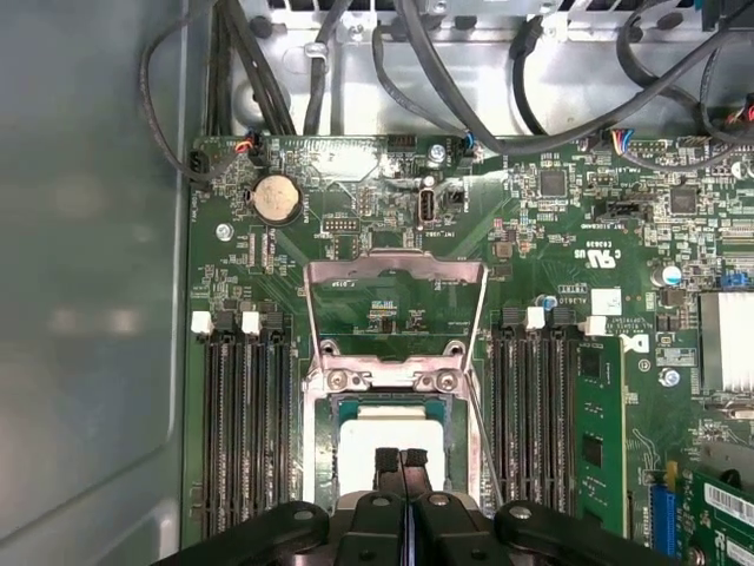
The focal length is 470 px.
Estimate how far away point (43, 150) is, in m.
0.121
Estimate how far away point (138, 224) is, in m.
0.170
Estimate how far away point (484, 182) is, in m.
0.208
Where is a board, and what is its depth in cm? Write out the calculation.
Pixel: (577, 229)
Edges: (186, 339), (698, 339)
Size in the image = 698 - 186 = 512 px
Actual size ≈ 22.3 cm
Distance = focal length × actual size / size in the image = 470 × 22.3 / 512 = 20.5 cm
